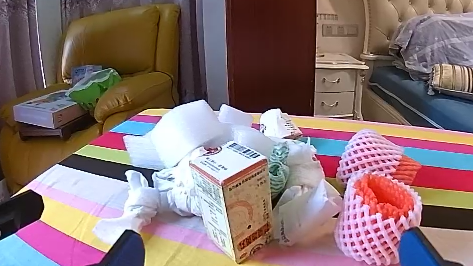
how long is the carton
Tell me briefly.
Roughly 11.1 centimeters at its longest.

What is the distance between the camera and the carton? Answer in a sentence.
That's 25.5 centimeters.

